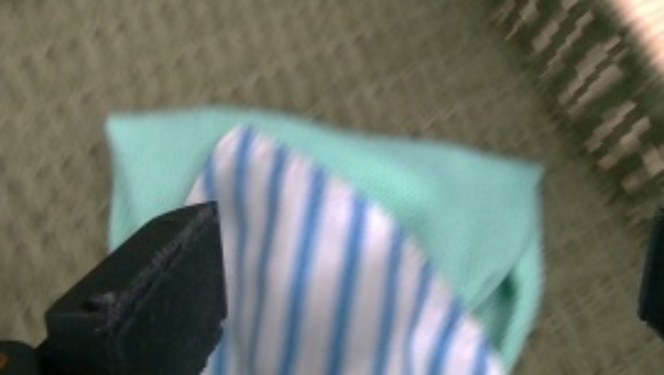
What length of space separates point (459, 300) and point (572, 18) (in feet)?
0.364

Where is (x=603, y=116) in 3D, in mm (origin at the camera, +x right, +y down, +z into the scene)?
(105, -28, 196)

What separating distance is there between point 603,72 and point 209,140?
0.154 m

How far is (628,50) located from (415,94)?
0.295ft

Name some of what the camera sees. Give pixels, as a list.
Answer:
- cloth (358,283)

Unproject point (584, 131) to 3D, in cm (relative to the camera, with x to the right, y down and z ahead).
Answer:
(10.5, -2.4, 21.2)

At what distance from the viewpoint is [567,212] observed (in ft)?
0.705

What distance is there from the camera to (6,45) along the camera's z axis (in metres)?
0.246

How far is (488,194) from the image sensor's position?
207 mm

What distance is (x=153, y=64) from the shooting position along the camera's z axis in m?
0.242

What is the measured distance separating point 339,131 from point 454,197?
0.059 meters

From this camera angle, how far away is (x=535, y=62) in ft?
0.736

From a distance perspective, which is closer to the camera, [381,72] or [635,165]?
[635,165]

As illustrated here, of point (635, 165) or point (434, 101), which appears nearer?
point (635, 165)

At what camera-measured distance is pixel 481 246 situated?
19.8 cm

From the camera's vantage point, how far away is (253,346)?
7.37 inches

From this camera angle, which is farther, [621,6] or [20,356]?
[621,6]

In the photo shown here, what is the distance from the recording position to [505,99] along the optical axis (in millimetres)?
231
